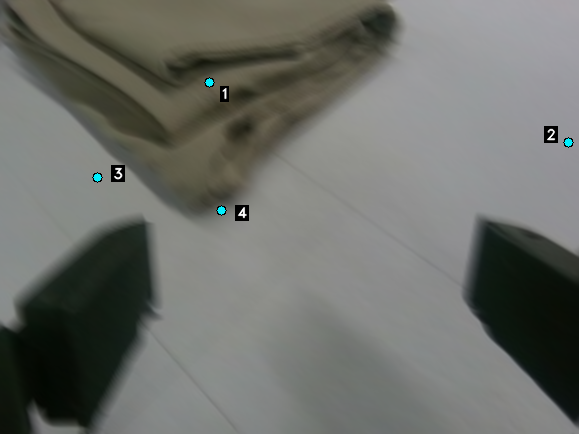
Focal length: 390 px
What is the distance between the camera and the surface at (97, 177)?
17.7 cm
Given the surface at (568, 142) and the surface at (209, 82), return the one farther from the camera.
the surface at (568, 142)
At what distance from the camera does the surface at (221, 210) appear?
16.9 cm
